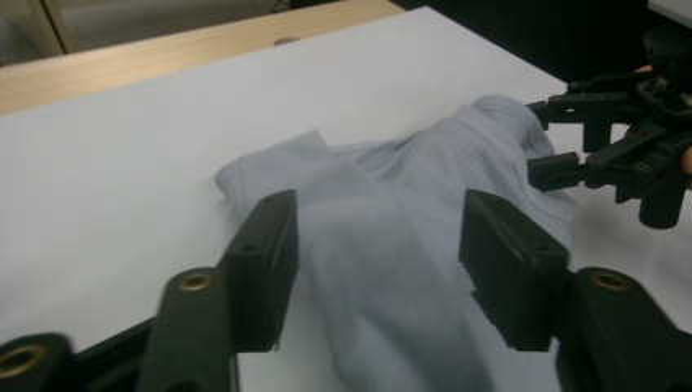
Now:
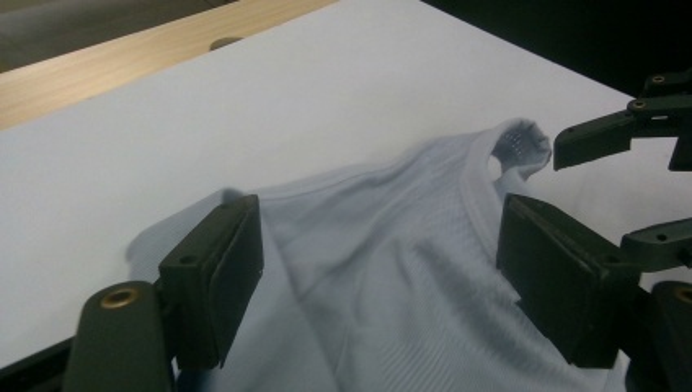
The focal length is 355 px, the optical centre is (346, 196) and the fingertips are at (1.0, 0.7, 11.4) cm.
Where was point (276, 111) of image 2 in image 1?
[326, 97]
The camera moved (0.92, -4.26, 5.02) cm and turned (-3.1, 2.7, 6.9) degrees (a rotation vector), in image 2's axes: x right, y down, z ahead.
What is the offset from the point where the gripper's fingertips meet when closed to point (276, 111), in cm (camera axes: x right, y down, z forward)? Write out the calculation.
In image 1: (326, 97)
Lens distortion: small
Without the rotation = (326, 97) rotated by (3.1, -2.7, -6.9) degrees = (296, 80)
Shift in y = 80 − 111 = -31 px
Pixels from centre = 80 − 196 = -116 px
Depth = (focal length × move down − pixels from centre × move ahead) / shift = (355 × (-4.26) − (-116) × 5.02) / (-31) = (-1512.3 − (-582.32)) / (-31) = -929.98 / (-31) = 30.0 cm
Right of the camera = (x − centre x) × depth / focal length = (276 − 346) × 30.0 / 355 = -5.9 cm
Down from the camera = (y − centre y) × depth / focal length = (111 − 196) × 30.0 / 355 = -7.2 cm
Offset = (right, down, depth) − fingertips = (-5.9, -7.2, 30.0) − (1.0, 0.7, 11.4) = (-6.9, -7.9, 18.6) cm
Between the fingers? no
